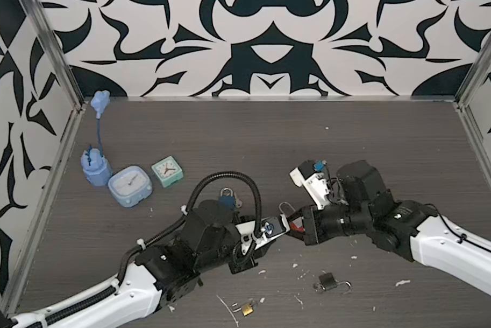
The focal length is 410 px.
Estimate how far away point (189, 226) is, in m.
0.611
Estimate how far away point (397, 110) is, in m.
1.283
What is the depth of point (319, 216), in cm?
72.0
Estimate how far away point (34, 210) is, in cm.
105.4
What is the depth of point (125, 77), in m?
1.225
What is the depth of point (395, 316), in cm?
84.5
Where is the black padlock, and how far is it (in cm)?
(327, 281), 88.5 cm
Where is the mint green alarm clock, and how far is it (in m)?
(168, 169), 1.049 m
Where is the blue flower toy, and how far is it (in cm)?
(97, 171), 99.9 cm
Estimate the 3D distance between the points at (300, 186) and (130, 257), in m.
0.323
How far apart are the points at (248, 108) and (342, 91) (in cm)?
30.1
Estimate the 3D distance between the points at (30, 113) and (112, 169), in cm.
24.7
